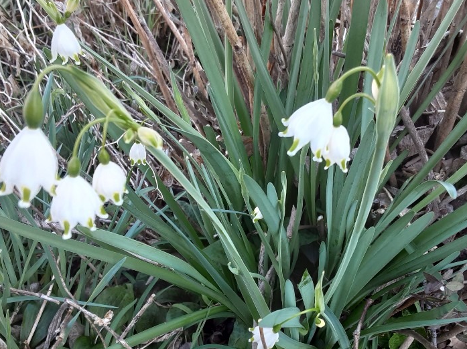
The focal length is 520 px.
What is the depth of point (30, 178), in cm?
17.1
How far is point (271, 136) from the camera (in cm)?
33.6
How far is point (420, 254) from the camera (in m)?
0.286
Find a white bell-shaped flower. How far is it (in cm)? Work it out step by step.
Position in the image: (27, 166)
Edges: (18, 205), (41, 130)
Size in the image = √((41 − 18)² + (205 − 130)²) = 78 px
Actual size ≈ 2.6 cm
Distance from the camera = focal length × actual size ÷ size in the image = 520 × 2.6 ÷ 78 = 17.3 cm
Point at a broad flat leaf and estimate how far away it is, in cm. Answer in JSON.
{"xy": [242, 345], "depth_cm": 31.0}
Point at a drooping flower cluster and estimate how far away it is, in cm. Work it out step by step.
Position in the image: (73, 188)
Edges: (2, 158), (125, 185)
Size in the image = √((125 − 2)² + (185 − 158)²) = 126 px
Actual size ≈ 4.3 cm
Distance from the camera = focal length × actual size ÷ size in the image = 520 × 4.3 ÷ 126 = 17.7 cm
